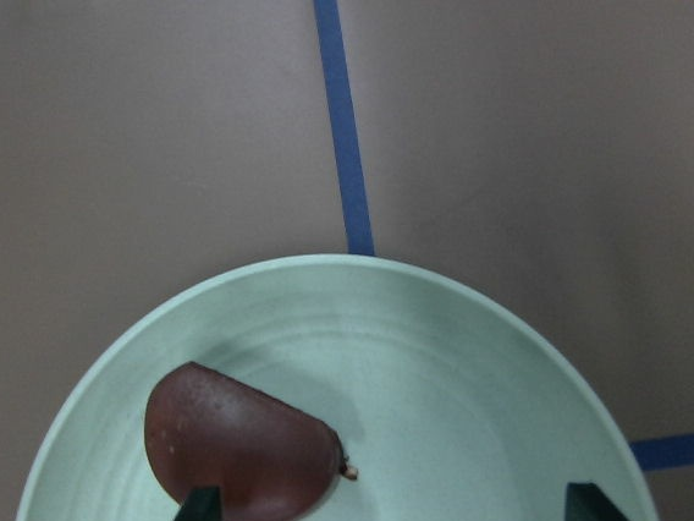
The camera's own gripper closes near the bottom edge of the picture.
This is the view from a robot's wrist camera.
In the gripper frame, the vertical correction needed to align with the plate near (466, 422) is 1.0 cm up.
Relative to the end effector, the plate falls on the right.
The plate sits 19.5 cm from the camera.
